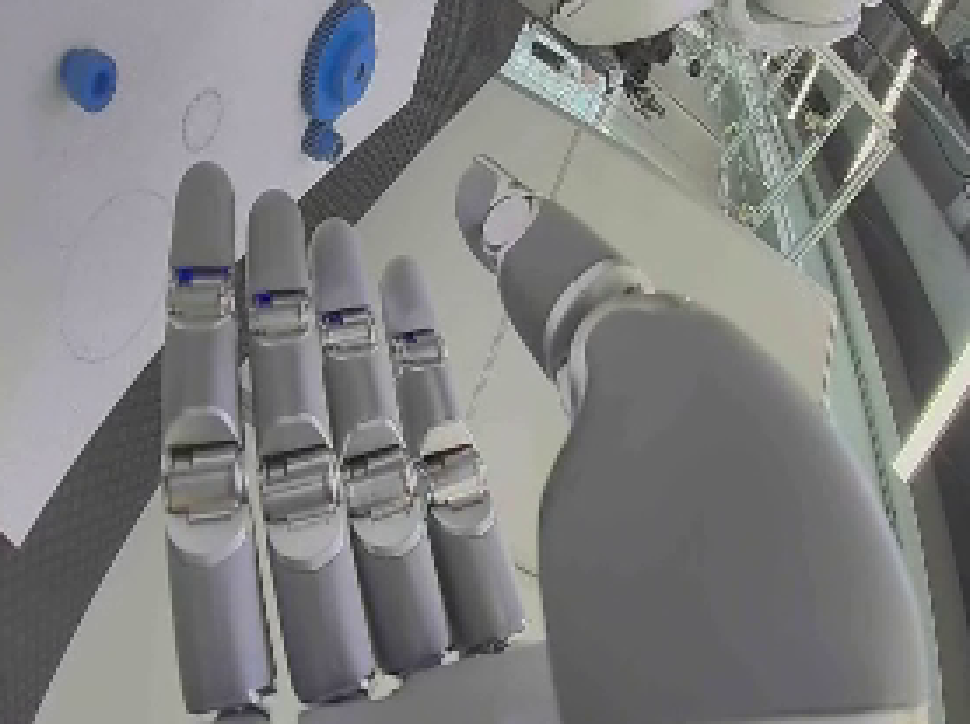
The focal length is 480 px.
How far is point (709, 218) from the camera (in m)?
1.454
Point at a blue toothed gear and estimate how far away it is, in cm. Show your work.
Pixel: (337, 64)
Opposite edges: (308, 156), (360, 0)
Size in the image = √((360 - 308)² + (156 - 0)²) = 164 px
Physical size ≈ 8.3 cm
Depth = focal length × physical size / size in the image = 480 × 8.3 / 164 = 24.3 cm
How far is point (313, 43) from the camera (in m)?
0.219
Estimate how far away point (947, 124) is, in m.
1.922
